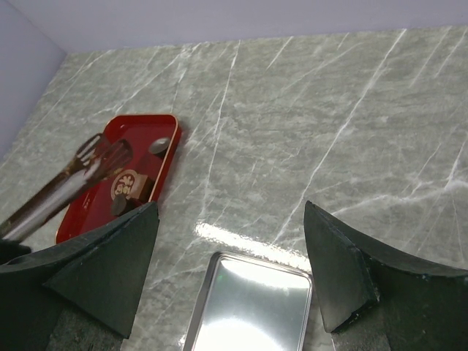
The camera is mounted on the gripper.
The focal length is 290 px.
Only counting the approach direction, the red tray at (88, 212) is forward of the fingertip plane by 16.4 cm.
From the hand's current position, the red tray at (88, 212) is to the left.
